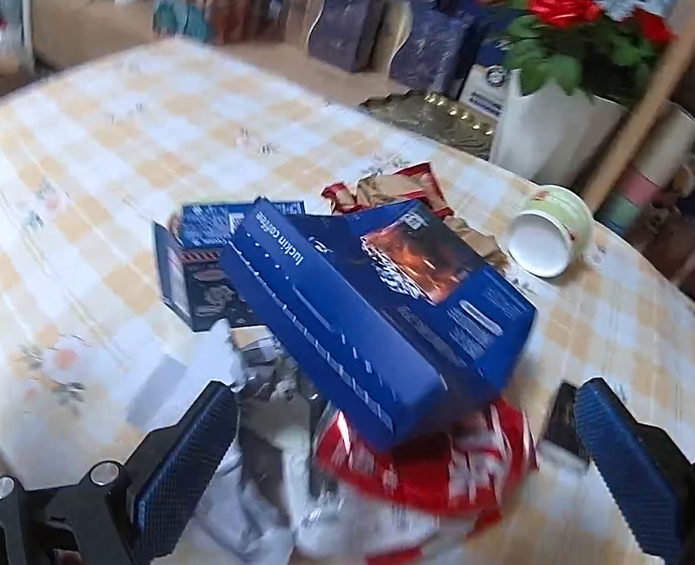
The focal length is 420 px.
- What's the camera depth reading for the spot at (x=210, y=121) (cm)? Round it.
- 47 centimetres
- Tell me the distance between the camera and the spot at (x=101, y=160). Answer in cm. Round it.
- 39 centimetres
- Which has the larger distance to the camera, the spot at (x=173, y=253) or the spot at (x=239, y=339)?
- the spot at (x=239, y=339)
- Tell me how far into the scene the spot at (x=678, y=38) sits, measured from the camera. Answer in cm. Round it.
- 30 centimetres
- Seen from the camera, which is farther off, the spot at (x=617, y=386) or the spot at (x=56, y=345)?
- the spot at (x=617, y=386)
